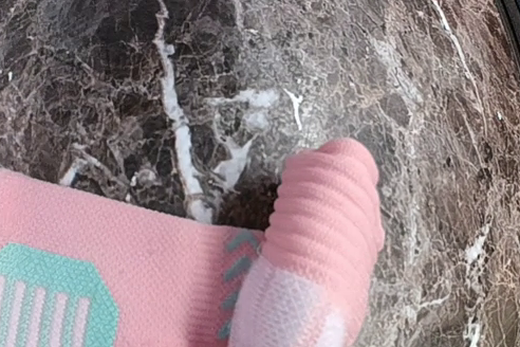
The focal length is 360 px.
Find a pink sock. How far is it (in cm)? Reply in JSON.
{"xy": [302, 303], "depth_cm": 7.8}
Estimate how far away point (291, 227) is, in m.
0.088
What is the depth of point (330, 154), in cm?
9.8
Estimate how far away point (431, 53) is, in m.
0.183
